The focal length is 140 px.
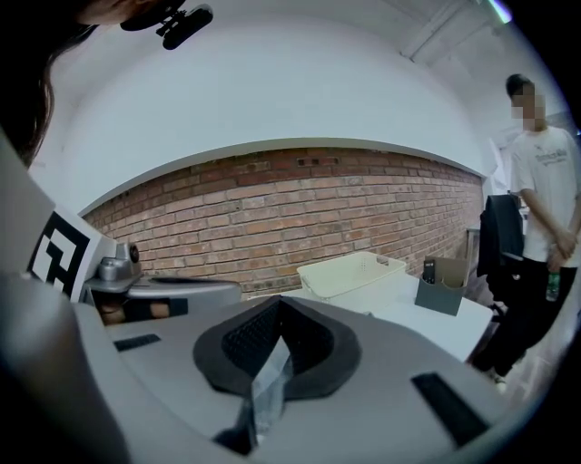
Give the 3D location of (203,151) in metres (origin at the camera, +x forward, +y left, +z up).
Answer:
(0.447, 0.323, 0.311)

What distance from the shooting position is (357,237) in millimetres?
681

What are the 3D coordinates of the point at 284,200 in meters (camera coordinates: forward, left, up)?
(0.632, 0.007, 0.141)

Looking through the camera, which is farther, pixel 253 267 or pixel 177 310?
pixel 253 267

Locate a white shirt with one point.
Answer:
[545, 208]

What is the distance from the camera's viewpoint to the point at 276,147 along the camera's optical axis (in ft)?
1.769

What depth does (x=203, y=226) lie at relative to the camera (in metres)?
0.601

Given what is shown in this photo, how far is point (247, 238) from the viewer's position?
627mm

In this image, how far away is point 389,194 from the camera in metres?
0.688

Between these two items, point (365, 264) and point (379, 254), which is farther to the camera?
point (379, 254)

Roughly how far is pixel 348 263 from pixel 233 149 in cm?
70.3

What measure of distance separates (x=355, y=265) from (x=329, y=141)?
1.918 ft

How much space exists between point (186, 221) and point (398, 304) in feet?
3.181

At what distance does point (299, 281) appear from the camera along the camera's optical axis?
0.666m

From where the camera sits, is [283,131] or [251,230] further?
[251,230]

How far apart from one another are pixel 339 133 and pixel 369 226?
493mm

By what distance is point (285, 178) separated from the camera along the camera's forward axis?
0.624 metres

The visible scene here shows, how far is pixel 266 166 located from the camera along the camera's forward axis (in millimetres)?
610
